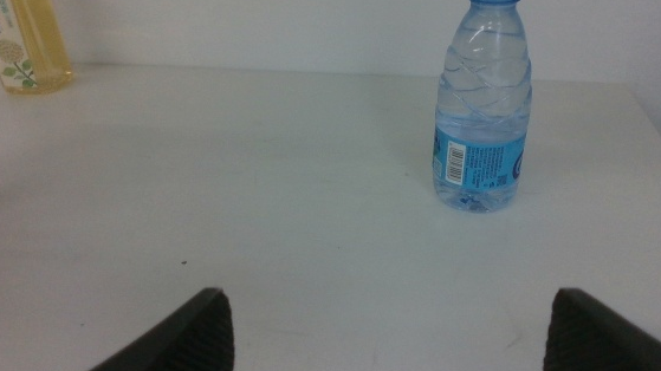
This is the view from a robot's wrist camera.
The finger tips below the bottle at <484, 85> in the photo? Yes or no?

Yes.

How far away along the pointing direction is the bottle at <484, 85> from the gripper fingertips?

Approx. 23.2 cm.

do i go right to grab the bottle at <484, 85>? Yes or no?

yes

